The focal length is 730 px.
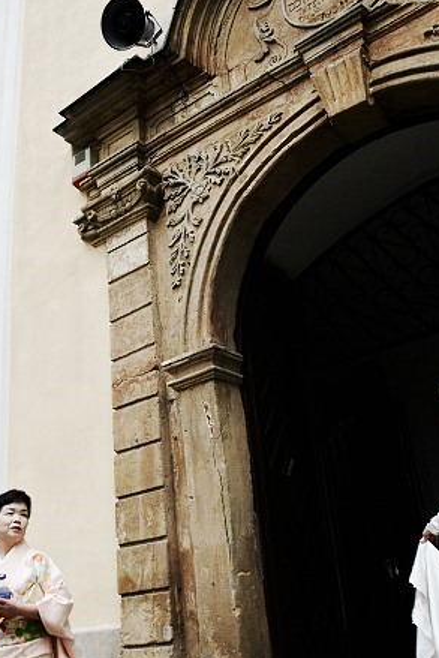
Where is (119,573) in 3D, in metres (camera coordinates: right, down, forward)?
(-0.60, 1.47, 4.45)

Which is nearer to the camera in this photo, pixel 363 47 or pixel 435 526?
pixel 435 526

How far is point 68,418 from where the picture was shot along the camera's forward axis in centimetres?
521

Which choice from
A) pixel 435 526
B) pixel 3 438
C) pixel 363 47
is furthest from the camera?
pixel 3 438

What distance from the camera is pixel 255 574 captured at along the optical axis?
13.6 ft

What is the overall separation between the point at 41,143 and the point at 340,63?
10.2 feet

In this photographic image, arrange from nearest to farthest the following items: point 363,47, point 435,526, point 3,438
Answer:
point 435,526
point 363,47
point 3,438

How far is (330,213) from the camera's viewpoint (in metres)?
5.56

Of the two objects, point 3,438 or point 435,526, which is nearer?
point 435,526

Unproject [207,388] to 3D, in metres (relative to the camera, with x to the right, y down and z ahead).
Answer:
(-0.07, 0.36, 4.40)

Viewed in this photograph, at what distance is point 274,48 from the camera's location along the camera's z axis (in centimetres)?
469

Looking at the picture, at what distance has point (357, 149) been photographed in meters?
4.70

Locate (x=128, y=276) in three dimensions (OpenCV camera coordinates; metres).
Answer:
(-0.62, -0.36, 5.01)

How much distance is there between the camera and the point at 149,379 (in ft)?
15.3

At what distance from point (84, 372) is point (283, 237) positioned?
5.76 feet

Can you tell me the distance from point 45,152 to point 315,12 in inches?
109

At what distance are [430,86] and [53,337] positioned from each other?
127 inches

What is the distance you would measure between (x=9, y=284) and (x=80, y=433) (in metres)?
1.68

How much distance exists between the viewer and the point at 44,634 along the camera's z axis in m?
3.31

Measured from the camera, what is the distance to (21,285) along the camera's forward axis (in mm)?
5993

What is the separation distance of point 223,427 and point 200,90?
235 cm

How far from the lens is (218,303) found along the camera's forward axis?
4.62 metres
